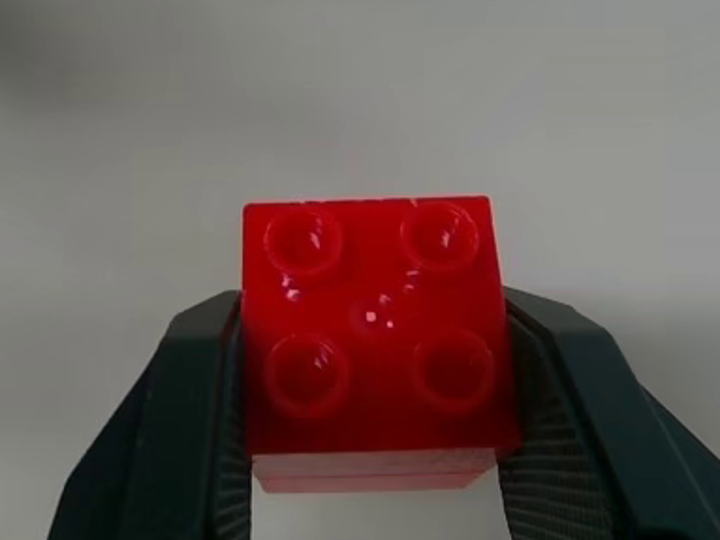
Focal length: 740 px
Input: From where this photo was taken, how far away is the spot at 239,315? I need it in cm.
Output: 8.5 centimetres.
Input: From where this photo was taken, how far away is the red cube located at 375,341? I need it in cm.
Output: 8.3 centimetres.
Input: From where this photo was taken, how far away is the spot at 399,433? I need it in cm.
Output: 8.1 centimetres.
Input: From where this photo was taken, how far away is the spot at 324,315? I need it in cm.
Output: 8.4 centimetres.
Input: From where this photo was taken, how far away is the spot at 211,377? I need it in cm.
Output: 7.1 centimetres.
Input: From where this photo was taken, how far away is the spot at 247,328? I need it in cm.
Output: 8.4 centimetres.
